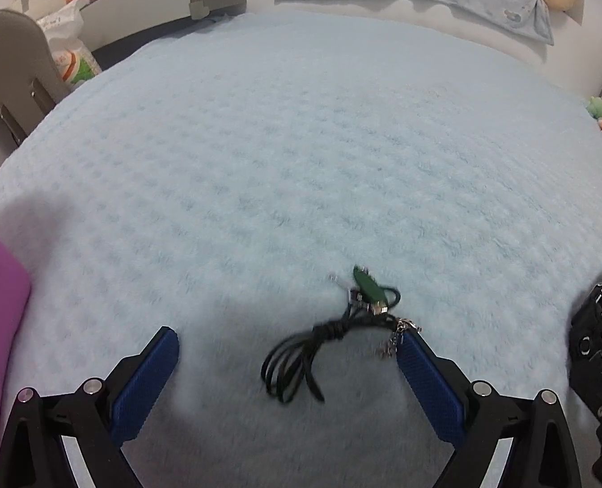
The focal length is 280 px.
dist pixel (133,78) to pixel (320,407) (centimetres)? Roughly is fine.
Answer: Pixel (133,78) and pixel (320,407) are 53 cm apart.
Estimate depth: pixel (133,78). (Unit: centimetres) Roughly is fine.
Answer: The distance between the camera and pixel (133,78) comes out to 35 cm.
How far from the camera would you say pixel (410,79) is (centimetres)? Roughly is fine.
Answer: By my estimate, pixel (410,79) is 29 cm from the camera.
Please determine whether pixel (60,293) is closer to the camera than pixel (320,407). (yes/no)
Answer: No.
